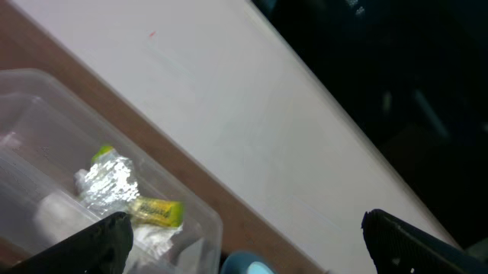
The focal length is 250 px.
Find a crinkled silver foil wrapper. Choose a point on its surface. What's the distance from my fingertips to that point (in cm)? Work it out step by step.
Where the fingertips would meet: pixel (243, 225), depth ≈ 9.5 cm
Crinkled silver foil wrapper: pixel (107, 187), depth ≈ 31.8 cm
Ahead = object depth - fingertip depth = 31.8 - 9.5 = 22.3 cm
Right of the fingertips ≈ -17.7 cm
Down from the fingertips ≈ 3.1 cm
Total distance = √(ahead² + right² + down²) = √(22.3² + (-17.7)² + 3.1²) = 28.6 cm
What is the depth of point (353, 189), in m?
0.708
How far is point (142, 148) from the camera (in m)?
0.514
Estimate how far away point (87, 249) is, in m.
0.074
